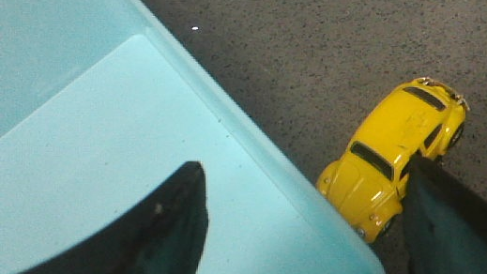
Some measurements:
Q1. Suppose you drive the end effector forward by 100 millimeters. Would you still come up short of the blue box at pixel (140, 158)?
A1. yes

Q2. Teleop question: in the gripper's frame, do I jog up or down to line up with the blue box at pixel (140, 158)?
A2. down

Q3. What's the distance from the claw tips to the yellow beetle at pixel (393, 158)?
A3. roughly 13.7 centimeters

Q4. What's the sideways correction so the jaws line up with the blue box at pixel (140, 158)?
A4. left 11.1 centimeters

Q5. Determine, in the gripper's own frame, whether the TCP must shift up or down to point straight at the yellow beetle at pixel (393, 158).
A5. down

